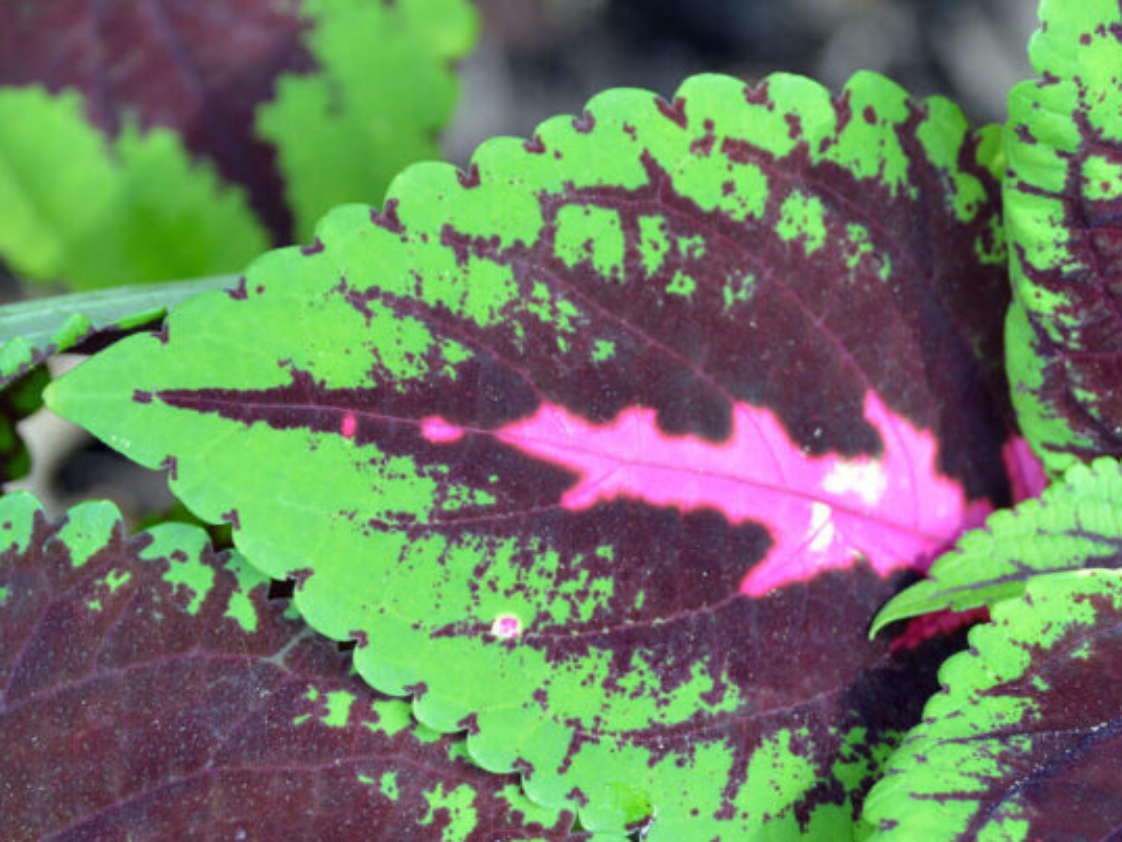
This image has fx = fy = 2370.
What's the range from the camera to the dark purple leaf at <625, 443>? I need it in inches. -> 7.2 inches
